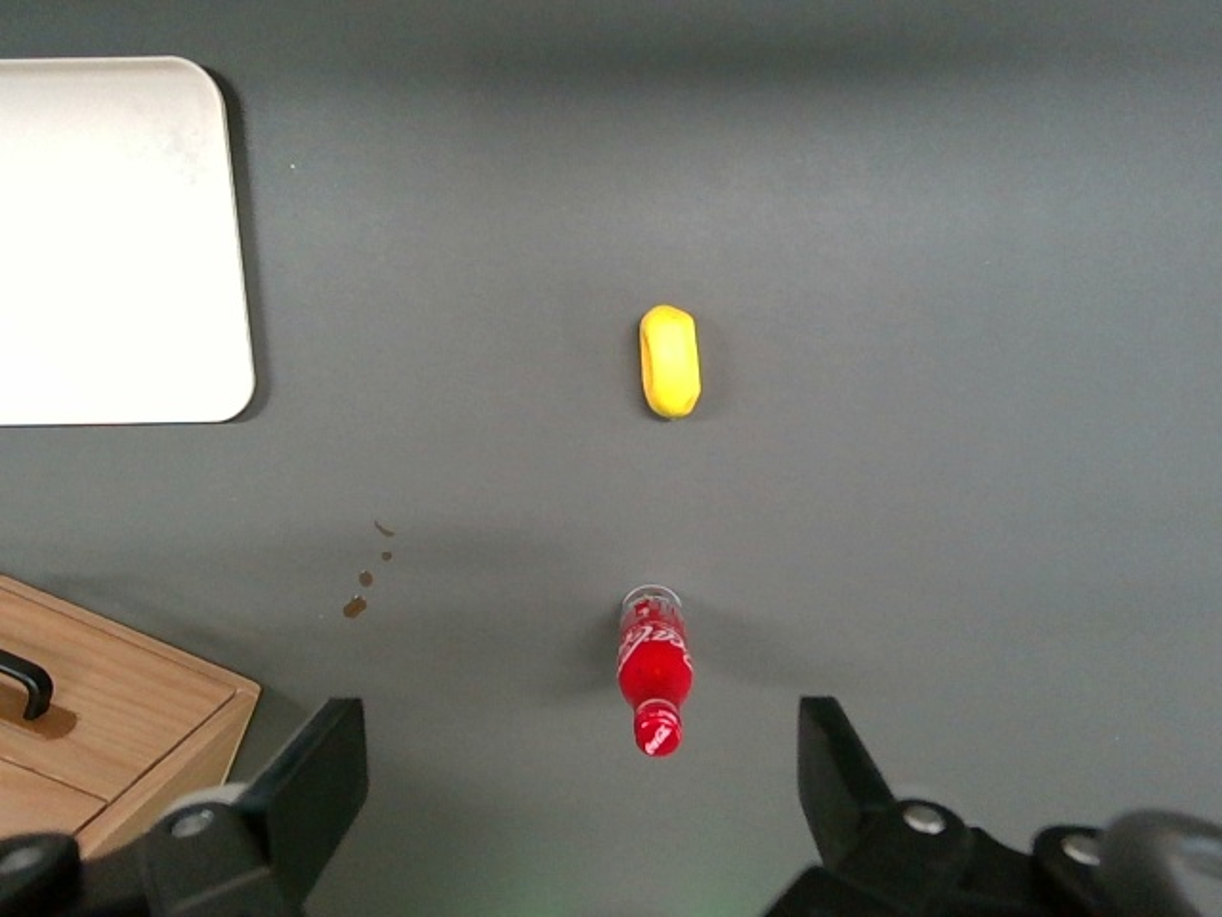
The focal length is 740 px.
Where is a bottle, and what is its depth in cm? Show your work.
Location: (655, 663)
Edges: (617, 671), (692, 671)
Span in the image = 692 - 617 = 75 px
True span ≈ 5.0 cm
Distance from the camera = focal length * true span / span in the image = 740 * 5.0 / 75 = 49.3 cm
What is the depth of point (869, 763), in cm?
10.9
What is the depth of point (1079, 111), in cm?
54.3
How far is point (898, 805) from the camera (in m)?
0.10
